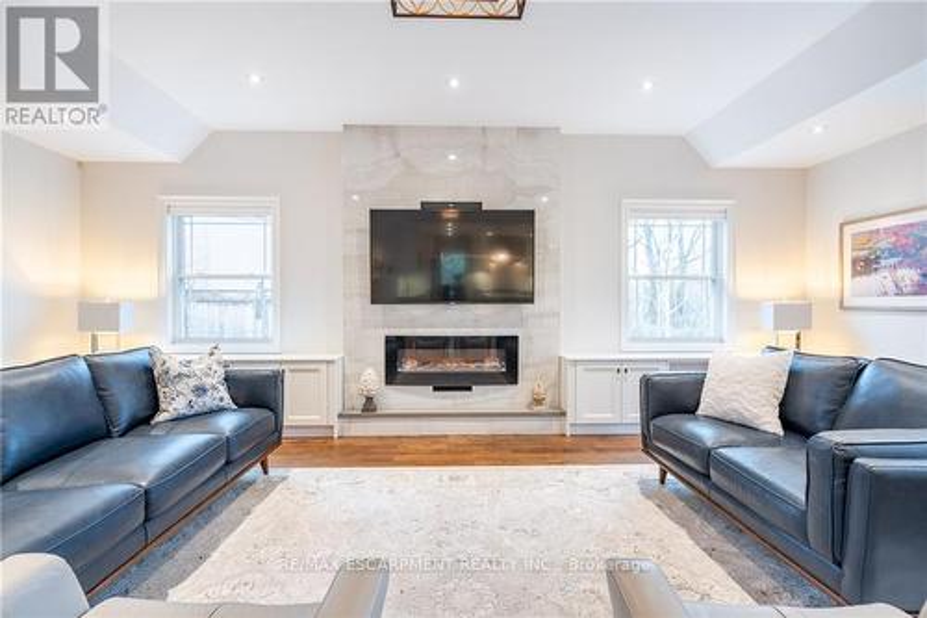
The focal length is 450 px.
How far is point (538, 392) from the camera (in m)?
4.250
